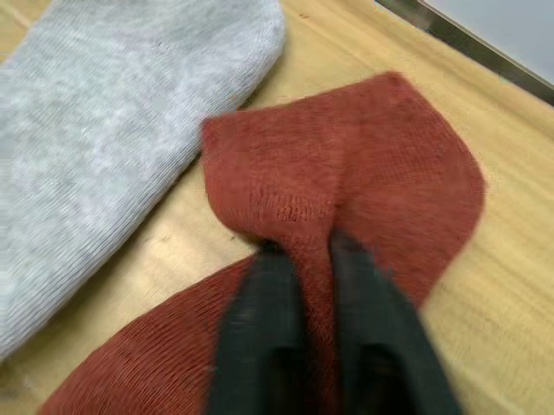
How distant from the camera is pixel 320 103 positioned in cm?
11.8

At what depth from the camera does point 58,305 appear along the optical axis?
8.6 cm

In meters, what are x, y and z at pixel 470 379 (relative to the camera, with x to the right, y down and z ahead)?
(0.058, 0.052, 0.098)

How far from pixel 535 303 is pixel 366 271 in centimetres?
7.5

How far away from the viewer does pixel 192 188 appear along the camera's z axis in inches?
4.37

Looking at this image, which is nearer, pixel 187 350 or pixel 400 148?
pixel 187 350

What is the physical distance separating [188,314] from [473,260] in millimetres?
91

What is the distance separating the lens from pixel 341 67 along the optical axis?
0.135 m

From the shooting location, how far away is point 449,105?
12.9cm

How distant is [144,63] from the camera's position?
0.378 feet

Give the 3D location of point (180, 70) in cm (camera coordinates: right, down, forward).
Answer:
(-3.3, -4.6, 11.5)

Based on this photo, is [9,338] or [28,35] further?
[28,35]

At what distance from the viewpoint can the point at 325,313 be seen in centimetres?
7.5

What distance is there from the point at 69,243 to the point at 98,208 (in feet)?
0.038

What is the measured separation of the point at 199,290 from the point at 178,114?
2.22 inches

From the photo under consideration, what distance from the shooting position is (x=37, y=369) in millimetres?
90

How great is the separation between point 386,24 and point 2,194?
15.5 cm

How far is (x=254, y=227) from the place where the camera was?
9.1cm

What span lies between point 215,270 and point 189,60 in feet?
0.238

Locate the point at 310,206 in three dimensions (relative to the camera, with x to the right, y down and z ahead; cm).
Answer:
(0.9, 0.0, 8.8)

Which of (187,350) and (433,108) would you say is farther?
(433,108)
